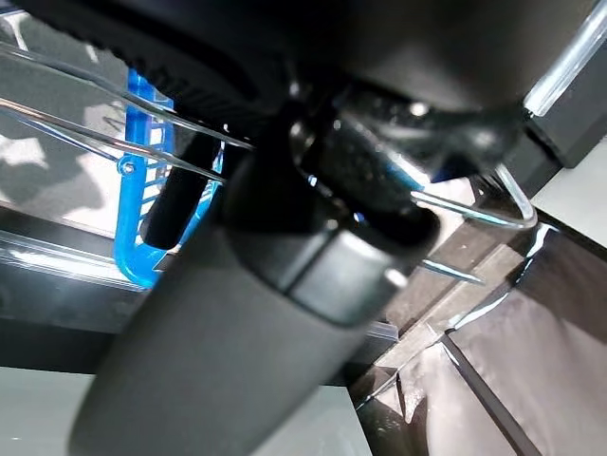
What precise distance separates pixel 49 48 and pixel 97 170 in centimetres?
19.2

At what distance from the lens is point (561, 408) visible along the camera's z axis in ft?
2.400

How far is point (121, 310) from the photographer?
570 millimetres

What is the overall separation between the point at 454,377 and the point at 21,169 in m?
1.236

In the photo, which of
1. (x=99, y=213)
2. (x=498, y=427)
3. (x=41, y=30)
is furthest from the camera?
(x=498, y=427)

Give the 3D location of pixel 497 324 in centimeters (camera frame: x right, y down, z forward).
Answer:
(62.3, 27.1, 91.8)

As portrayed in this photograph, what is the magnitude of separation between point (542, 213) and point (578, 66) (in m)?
0.341

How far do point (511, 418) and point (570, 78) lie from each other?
2.816ft

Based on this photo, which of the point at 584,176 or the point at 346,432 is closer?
the point at 584,176

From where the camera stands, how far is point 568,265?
789 millimetres

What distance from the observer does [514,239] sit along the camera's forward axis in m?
0.790

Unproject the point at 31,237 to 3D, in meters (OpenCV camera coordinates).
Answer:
(-0.489, -0.007, 0.503)

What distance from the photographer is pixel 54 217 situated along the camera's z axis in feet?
1.791

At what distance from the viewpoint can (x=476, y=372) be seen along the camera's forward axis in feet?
2.944

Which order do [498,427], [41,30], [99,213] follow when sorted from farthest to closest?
[498,427], [99,213], [41,30]

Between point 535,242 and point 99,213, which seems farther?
point 535,242

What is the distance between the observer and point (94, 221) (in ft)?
1.884

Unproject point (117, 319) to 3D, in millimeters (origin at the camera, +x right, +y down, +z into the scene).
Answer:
(-385, 162, 582)

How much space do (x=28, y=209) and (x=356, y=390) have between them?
106.9cm

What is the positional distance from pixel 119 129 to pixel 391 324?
3.028 ft

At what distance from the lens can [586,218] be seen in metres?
0.622

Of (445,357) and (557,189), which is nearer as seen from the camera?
(557,189)

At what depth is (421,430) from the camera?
3.131 feet
